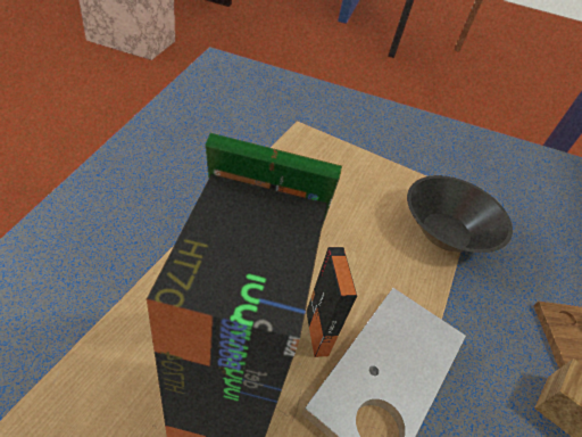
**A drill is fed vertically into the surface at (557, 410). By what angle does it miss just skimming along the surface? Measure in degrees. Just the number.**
0

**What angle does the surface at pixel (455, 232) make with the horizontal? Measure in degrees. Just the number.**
0

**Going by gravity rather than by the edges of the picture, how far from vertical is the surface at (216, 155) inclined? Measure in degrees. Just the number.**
13

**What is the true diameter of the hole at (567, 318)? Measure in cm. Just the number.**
1.7

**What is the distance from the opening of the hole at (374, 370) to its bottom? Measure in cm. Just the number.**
0.8

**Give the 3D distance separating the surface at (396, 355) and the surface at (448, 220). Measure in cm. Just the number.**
21.8

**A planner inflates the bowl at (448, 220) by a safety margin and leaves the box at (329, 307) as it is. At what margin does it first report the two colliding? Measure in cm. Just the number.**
14.4

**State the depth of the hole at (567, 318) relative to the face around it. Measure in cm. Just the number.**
0.4

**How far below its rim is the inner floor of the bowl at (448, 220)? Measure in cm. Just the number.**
3.3

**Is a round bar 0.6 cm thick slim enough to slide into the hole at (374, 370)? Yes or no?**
Yes

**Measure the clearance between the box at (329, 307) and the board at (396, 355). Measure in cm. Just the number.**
1.0

